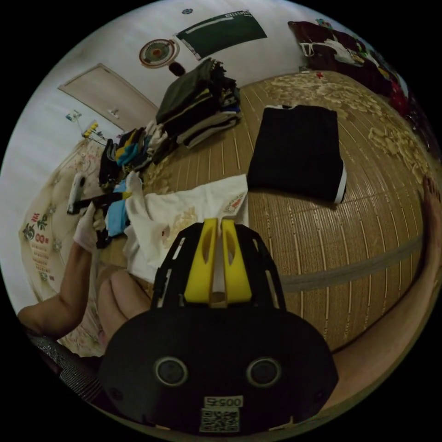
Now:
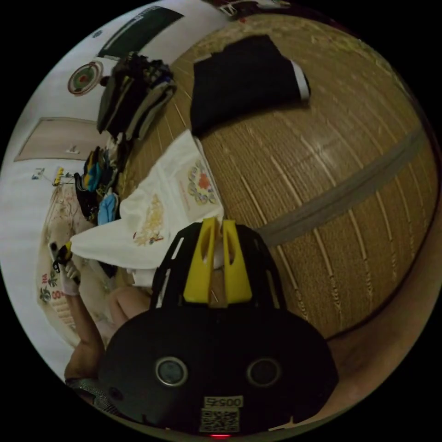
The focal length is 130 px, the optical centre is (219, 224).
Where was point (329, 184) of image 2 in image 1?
[322, 268]
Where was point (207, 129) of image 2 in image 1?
[258, 186]
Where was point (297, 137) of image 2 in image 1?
[316, 229]
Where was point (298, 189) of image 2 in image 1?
[302, 264]
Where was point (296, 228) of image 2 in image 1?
[290, 286]
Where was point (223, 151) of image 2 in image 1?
[263, 212]
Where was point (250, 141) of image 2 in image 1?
[286, 216]
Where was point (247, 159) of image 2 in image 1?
[278, 228]
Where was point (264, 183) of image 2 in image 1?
[283, 251]
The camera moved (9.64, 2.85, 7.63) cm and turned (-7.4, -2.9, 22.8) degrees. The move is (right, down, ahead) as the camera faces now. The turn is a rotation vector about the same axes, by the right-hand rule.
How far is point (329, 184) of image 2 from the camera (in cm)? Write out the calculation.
Same point in image 1: (322, 268)
Lens distortion: too large to triangulate
Estimated depth ≈ 14.3 cm
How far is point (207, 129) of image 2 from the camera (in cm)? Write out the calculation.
Same point in image 1: (258, 186)
Lens distortion: too large to triangulate
Estimated depth ≈ 24.8 cm
